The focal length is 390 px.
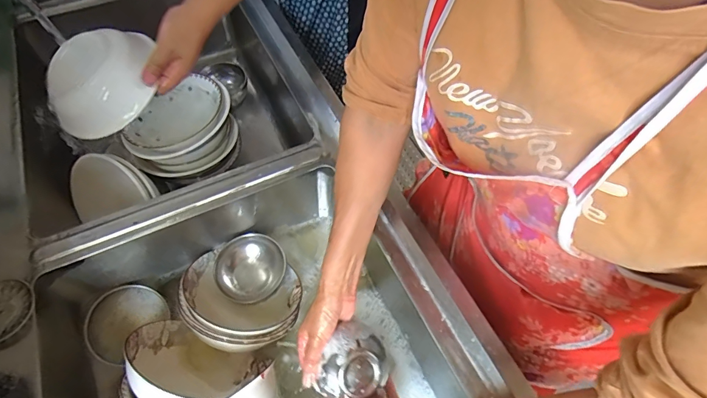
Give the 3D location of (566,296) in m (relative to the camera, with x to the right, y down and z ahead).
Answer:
(0.229, 0.105, 0.438)

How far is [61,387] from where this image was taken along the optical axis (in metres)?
0.455

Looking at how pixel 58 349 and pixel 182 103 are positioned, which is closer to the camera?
pixel 58 349

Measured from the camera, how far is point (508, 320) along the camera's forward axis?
0.542 m

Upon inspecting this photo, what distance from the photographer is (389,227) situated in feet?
1.682

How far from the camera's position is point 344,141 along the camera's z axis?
0.427m

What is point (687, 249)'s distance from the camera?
0.652 ft

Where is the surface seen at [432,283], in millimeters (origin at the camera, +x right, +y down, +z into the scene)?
(93, 100, 471)

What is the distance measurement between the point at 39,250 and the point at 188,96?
0.351 meters

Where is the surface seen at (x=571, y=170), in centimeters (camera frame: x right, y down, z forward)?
(12.5, -1.6, 23.2)

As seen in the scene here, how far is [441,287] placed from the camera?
0.465m

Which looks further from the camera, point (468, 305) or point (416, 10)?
point (468, 305)

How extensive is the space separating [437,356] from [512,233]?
231mm

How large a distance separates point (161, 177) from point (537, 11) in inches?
24.16

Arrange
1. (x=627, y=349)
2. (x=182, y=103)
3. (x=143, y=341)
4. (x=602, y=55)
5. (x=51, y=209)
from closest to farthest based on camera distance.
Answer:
(x=602, y=55), (x=627, y=349), (x=143, y=341), (x=51, y=209), (x=182, y=103)

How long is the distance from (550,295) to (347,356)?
245mm

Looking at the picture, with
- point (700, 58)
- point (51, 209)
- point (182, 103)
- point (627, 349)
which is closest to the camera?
point (700, 58)

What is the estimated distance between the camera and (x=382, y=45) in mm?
330

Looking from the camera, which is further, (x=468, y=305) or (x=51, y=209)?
(x=51, y=209)

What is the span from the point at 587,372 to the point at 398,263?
276 mm

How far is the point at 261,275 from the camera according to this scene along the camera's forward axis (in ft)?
1.949

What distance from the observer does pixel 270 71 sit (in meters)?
0.899

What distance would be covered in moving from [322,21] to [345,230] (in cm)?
53.4
